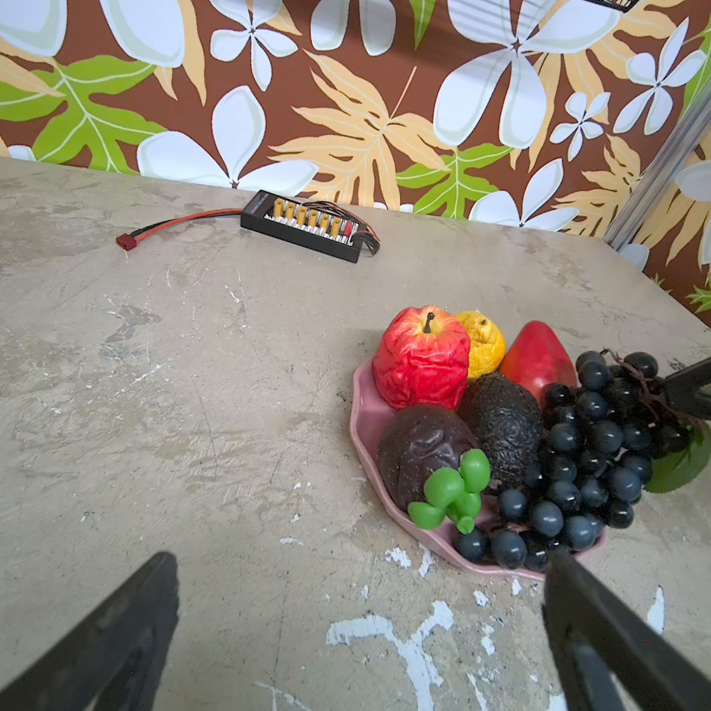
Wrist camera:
[INFO] measured fingertip distance to the dark rough avocado at (500, 410): 185 millimetres.
[INFO] end effector to the pink fruit bowl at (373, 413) axial: 179 millimetres.
[INFO] the pink fruit bowl lateral offset relative to the gripper: Right by 9 millimetres.
